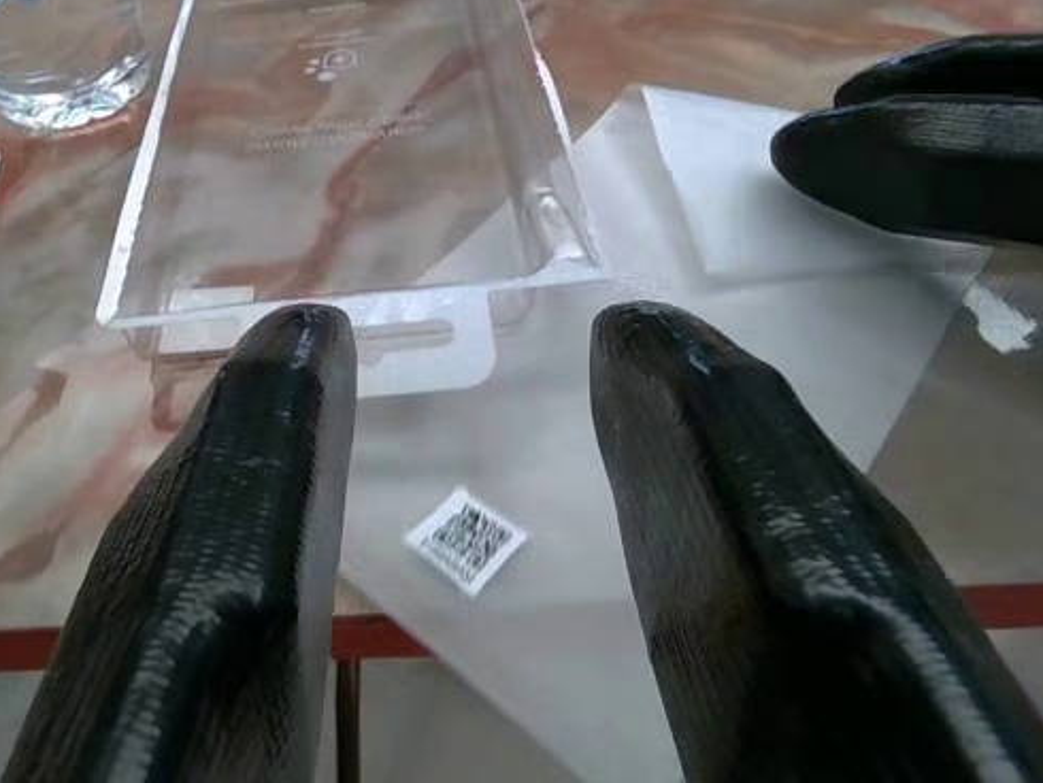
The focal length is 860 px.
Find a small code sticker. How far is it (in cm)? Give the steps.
Position in the image: (467, 539)
Opposite edges: (433, 511), (501, 569)
Apparent size = √((501 - 433)² + (569 - 511)²) = 89 px
Physical size ≈ 1.5 cm
Depth = focal length · physical size / apparent size = 860 · 1.5 / 89 = 14.5 cm
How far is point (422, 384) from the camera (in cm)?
15.9
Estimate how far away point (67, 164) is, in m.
0.24
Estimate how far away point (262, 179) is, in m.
0.23
